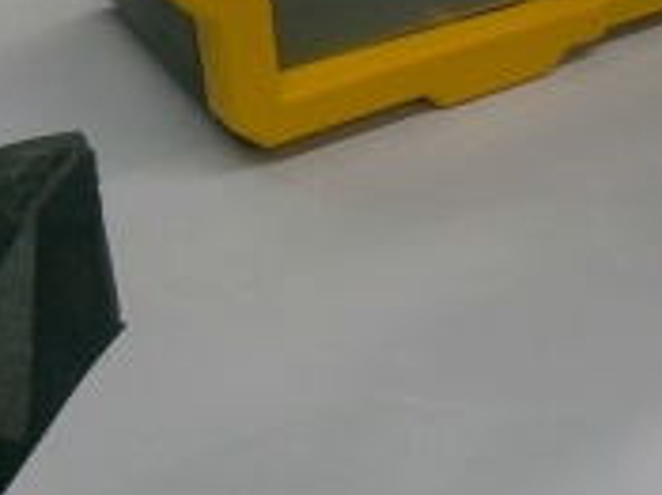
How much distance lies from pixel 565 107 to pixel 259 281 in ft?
0.440

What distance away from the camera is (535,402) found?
0.191m

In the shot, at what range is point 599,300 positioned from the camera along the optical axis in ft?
0.702

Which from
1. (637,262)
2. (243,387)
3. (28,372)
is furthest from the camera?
(637,262)

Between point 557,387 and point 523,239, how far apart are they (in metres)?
0.055

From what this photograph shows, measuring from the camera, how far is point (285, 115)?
0.854 feet

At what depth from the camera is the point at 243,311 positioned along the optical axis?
0.724 feet

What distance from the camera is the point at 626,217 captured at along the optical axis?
0.788 feet

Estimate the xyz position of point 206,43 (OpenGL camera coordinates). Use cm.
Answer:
(-3.5, 5.9, -24.4)

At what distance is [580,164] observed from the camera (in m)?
0.262

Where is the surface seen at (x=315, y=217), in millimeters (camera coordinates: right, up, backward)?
(-3, 9, -249)

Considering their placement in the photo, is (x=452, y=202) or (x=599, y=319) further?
(x=452, y=202)

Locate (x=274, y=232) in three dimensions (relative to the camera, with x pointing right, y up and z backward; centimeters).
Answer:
(-1.5, 0.5, -24.5)

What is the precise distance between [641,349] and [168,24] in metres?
0.176

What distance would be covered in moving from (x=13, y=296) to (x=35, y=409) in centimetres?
1.1

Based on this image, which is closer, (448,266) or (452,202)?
(448,266)

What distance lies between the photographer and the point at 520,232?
0.781 ft

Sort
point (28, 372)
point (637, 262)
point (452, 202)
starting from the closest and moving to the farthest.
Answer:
point (28, 372), point (637, 262), point (452, 202)

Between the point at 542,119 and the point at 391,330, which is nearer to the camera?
the point at 391,330

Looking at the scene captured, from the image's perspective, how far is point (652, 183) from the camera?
0.828 feet

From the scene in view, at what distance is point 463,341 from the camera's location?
207mm

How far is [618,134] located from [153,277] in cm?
16.0

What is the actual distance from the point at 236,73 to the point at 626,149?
130 mm
